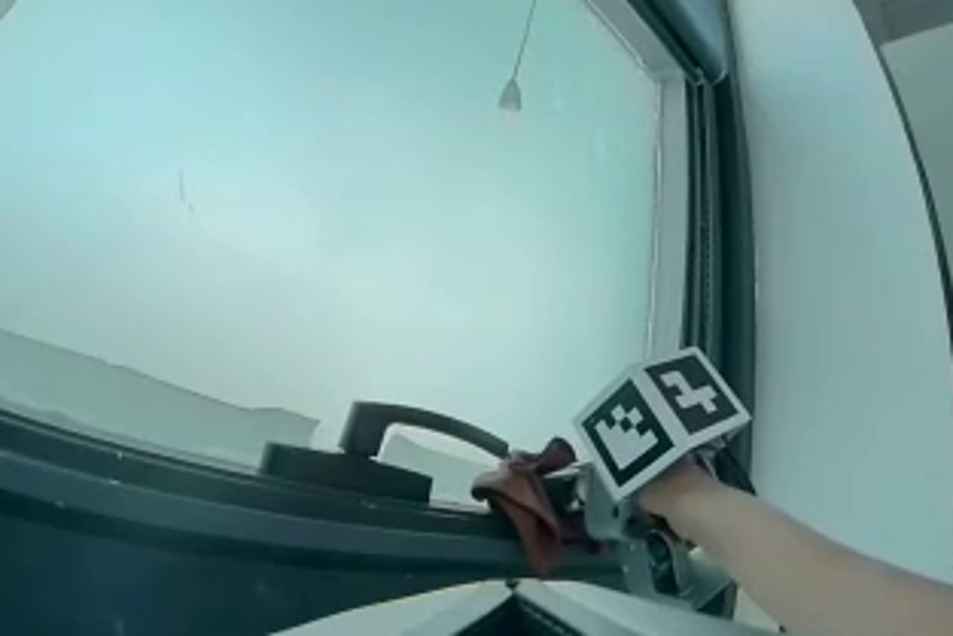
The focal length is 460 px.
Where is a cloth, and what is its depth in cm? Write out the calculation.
Pixel: (519, 494)
Opposite edges: (510, 453), (578, 547)
Size in the image = √((578 - 510)² + (547 - 453)²) = 116 px
Actual size ≈ 9.2 cm
Depth = focal length × actual size / size in the image = 460 × 9.2 / 116 = 36.5 cm
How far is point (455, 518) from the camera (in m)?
0.312
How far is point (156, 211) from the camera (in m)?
0.244
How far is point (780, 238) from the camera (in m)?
0.599
